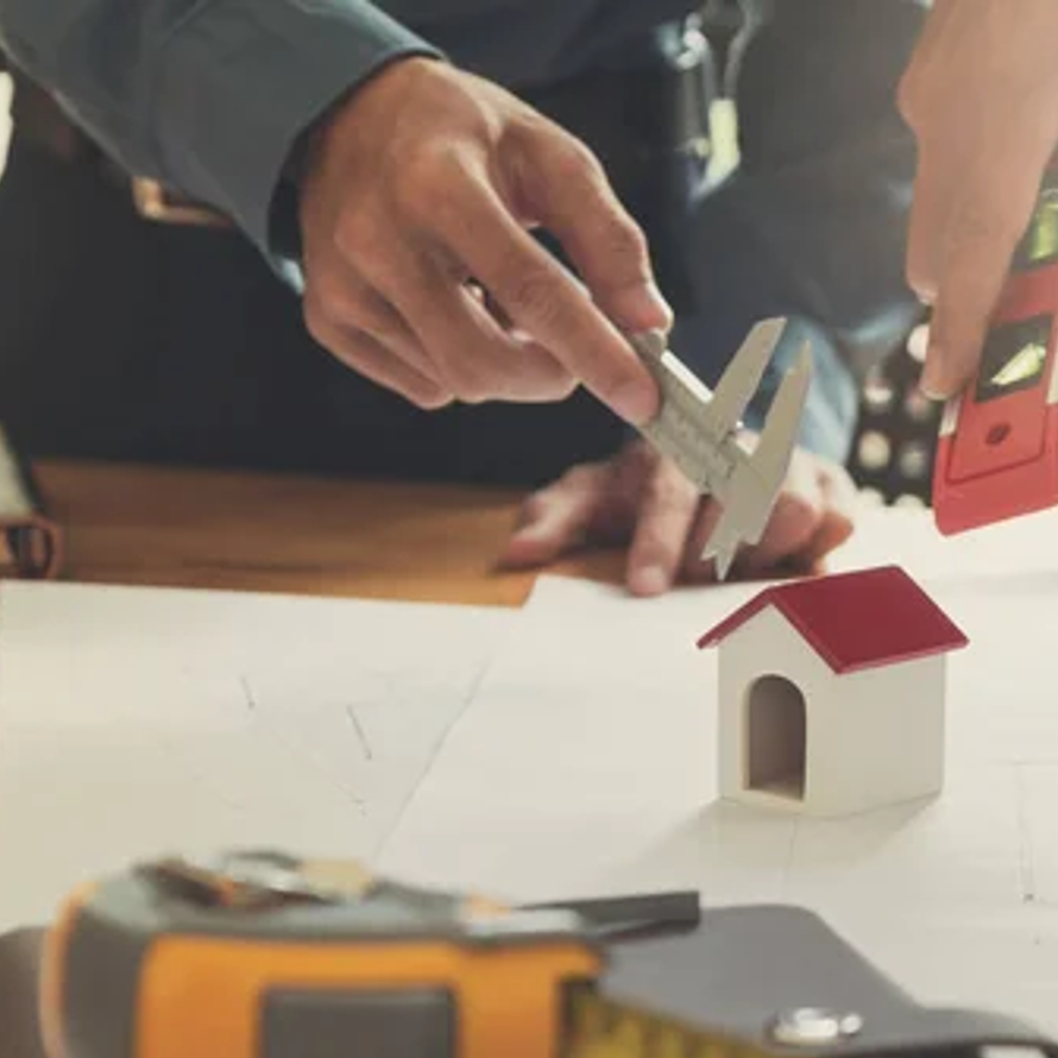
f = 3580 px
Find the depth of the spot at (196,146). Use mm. approx. 908 millimetres
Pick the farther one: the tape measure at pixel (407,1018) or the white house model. the white house model
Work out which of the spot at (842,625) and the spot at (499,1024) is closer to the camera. the spot at (499,1024)
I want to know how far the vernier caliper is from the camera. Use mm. approx. 810 millimetres
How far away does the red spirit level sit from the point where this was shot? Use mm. approx. 788 millimetres
